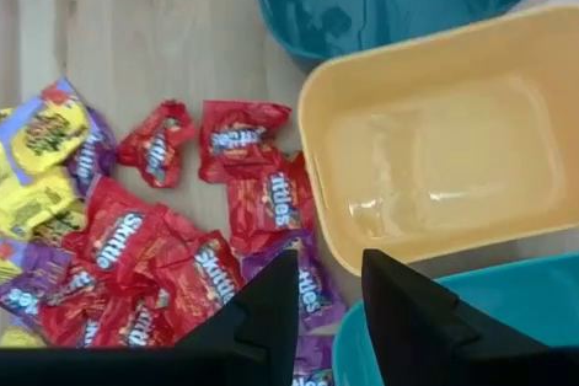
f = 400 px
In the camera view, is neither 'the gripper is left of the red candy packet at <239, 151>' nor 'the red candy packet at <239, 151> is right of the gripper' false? no
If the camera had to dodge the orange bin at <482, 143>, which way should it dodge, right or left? left
